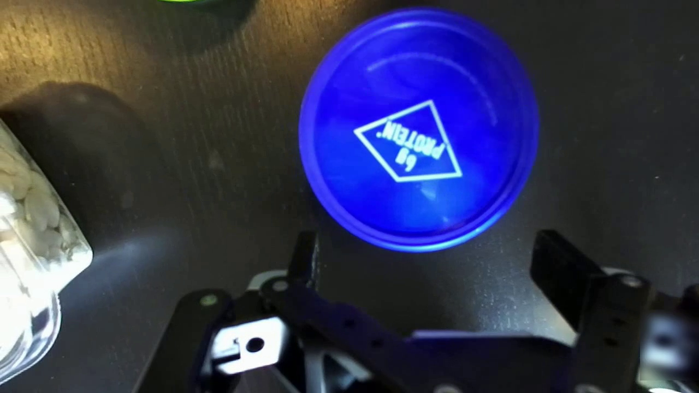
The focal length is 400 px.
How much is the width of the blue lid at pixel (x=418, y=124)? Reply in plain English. The width of the blue lid at pixel (x=418, y=124) is 8.5 centimeters.
